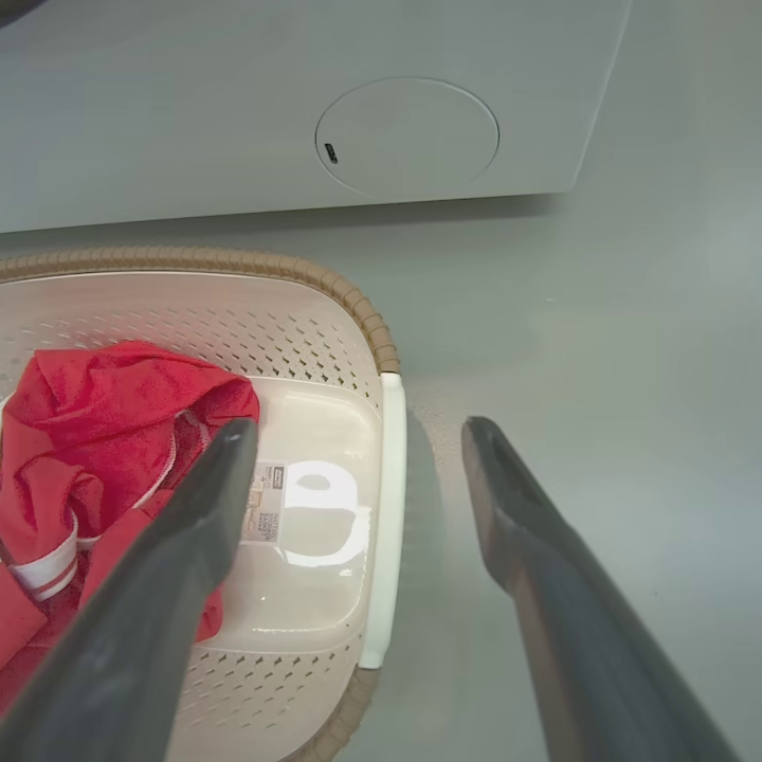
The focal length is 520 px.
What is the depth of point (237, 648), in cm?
32.5
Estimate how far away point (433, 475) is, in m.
0.345
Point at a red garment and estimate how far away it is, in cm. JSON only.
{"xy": [115, 411], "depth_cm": 30.3}
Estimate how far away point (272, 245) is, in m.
0.416
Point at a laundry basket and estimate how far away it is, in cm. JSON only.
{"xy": [261, 313], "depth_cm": 29.6}
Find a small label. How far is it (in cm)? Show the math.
Pixel: (261, 530)
Opposite edges: (259, 543), (268, 462)
Span in pixels = √((268 − 259)² + (543 − 462)²) = 81 px
Physical span ≈ 5.4 cm
Distance from the camera = focal length × physical span / span in pixels = 520 × 5.4 / 81 = 34.7 cm
